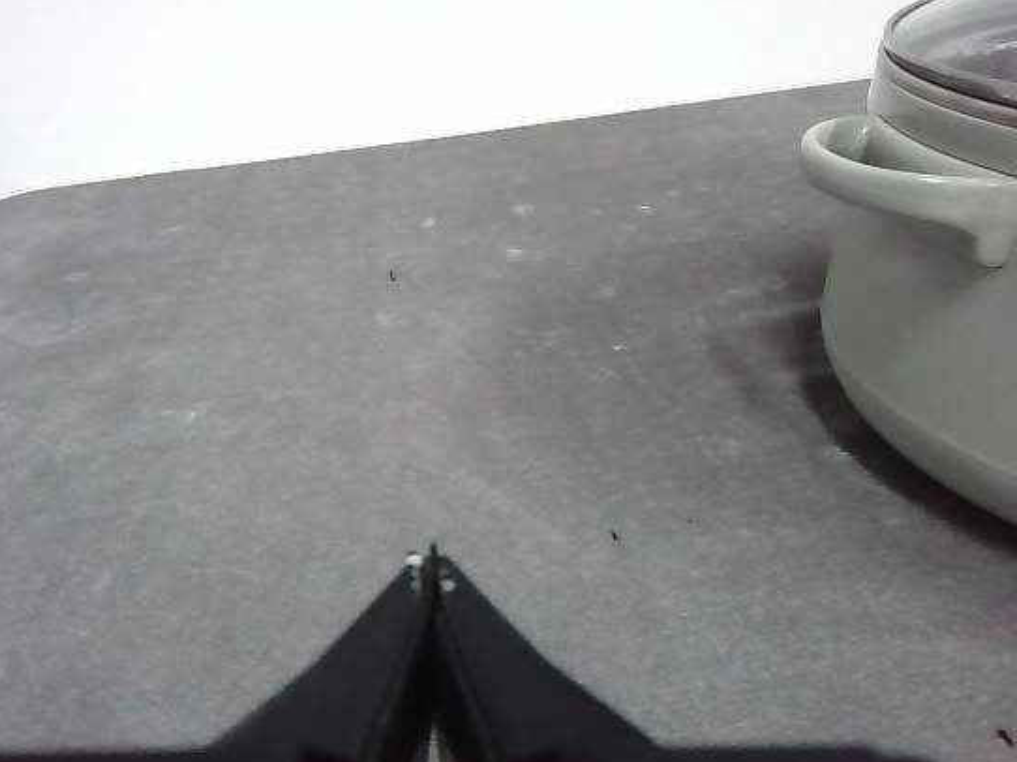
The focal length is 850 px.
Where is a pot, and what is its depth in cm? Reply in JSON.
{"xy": [918, 304], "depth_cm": 27.3}
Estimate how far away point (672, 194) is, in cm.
57.6
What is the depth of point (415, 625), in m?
0.11
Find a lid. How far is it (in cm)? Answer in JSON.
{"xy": [952, 38], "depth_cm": 31.0}
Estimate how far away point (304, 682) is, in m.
0.09
